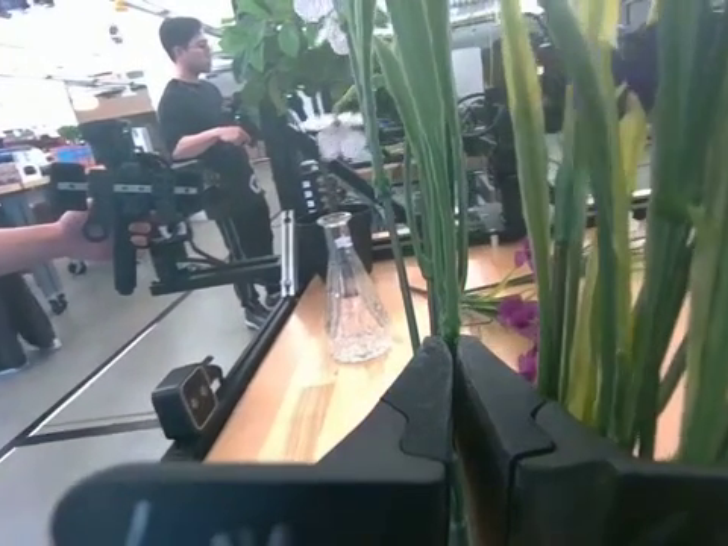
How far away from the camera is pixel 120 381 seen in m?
2.489

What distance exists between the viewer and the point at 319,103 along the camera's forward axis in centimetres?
64.1

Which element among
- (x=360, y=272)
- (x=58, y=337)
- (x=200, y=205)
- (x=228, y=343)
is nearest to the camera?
(x=360, y=272)

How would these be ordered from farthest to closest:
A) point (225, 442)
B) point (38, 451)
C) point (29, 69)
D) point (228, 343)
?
point (29, 69), point (228, 343), point (38, 451), point (225, 442)

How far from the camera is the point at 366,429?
6.2cm

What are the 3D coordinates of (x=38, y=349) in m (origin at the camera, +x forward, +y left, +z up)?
(3.093, 1.958, -0.464)

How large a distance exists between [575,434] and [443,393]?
0.019 metres

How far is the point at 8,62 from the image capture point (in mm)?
4017

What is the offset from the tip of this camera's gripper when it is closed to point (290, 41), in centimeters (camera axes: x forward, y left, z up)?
(43.8, 10.0, 27.5)

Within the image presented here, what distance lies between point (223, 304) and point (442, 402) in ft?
10.955

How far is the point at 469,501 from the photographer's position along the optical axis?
81 millimetres

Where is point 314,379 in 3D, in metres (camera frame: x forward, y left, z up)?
(0.487, 0.047, -0.105)

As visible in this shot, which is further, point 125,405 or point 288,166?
point 125,405

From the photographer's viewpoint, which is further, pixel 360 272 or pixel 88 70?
pixel 88 70

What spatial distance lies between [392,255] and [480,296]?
262mm

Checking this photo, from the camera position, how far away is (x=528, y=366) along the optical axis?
0.411 meters

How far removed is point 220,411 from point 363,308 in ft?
0.534

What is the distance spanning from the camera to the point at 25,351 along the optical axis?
10.019ft

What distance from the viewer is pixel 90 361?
2793 mm

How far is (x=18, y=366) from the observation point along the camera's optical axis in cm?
285.5

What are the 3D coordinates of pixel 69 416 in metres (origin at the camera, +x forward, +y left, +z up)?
(2.251, 1.296, -0.634)

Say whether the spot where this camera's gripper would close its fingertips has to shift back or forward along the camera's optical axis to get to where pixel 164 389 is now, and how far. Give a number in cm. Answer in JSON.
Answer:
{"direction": "forward", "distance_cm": 29.5}

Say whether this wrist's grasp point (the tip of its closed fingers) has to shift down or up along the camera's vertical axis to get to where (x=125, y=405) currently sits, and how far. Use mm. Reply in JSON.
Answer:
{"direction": "down", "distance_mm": 571}

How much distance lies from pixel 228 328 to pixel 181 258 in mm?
2073

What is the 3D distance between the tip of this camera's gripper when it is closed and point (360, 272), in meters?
0.389

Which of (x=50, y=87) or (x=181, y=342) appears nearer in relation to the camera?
(x=181, y=342)

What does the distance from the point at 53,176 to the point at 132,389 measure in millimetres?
1955
